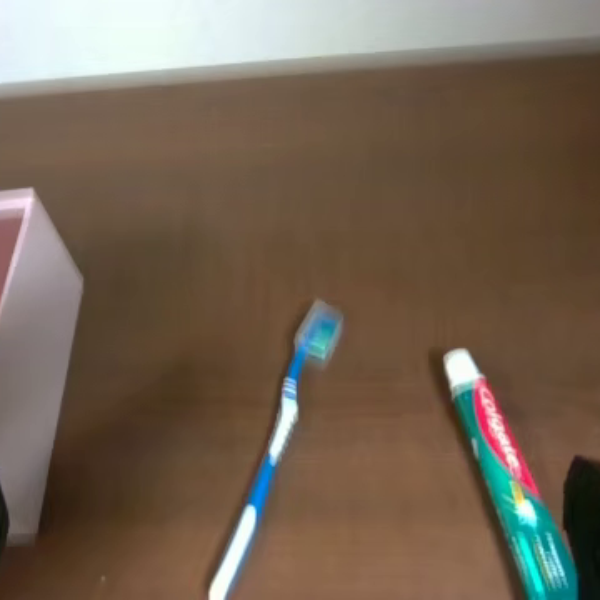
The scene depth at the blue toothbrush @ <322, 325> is 14 inches.
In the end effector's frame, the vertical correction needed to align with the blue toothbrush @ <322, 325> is 4 inches down.
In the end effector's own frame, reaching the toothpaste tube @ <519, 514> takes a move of 5 inches to the right, 6 inches down and 5 inches forward.
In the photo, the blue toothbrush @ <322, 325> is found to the right of the gripper.
